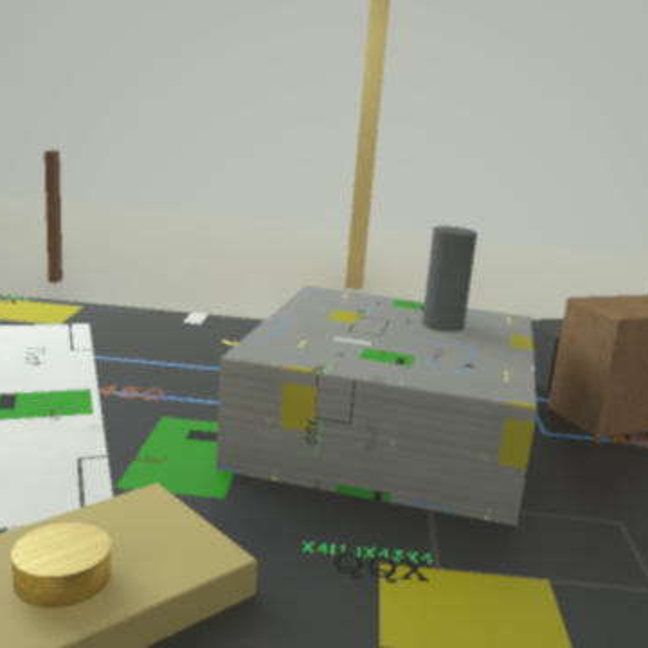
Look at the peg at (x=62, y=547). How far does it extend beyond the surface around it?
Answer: 0.9 cm
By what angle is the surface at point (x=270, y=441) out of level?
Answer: 90 deg
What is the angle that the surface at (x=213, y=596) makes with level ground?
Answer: 90 deg
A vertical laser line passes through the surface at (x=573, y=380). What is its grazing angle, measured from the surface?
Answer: 0 deg
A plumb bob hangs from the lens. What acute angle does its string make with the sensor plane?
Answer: 17 deg
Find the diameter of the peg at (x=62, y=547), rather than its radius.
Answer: 2.5 cm
